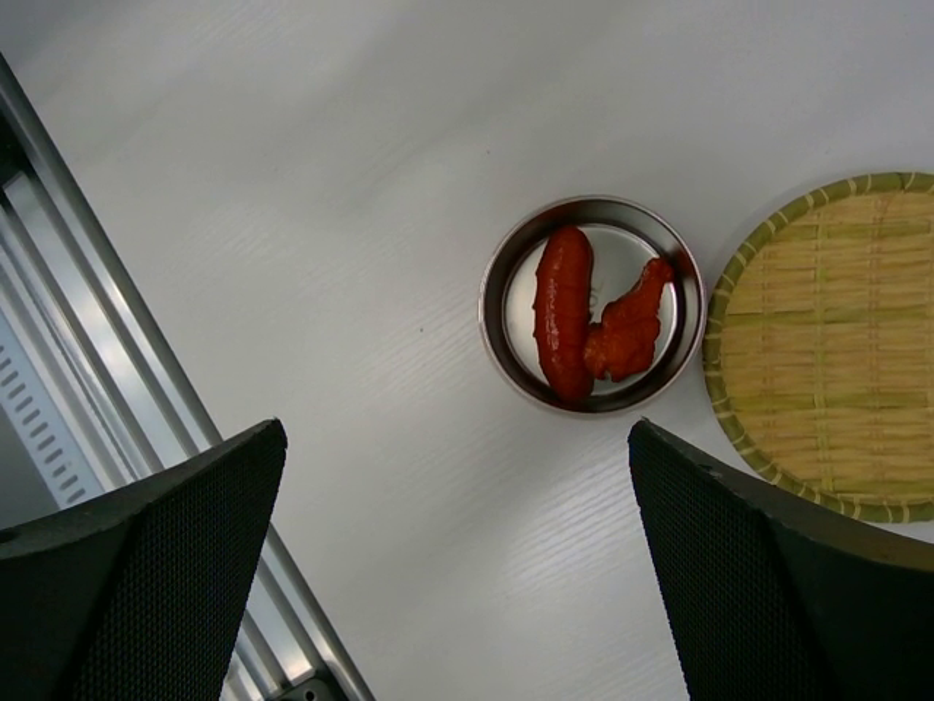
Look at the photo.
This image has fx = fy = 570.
How far from the tips of my gripper is the round yellow woven plate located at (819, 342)? A rough figure will do.
Answer: Approx. 25cm.
Do I correct left or right to get aligned with the small steel tin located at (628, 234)?
Answer: Right.
How far ahead of the fingertips is the small steel tin, measured along the gripper's pointing direction? A rough figure will do.
Answer: Approx. 18cm.
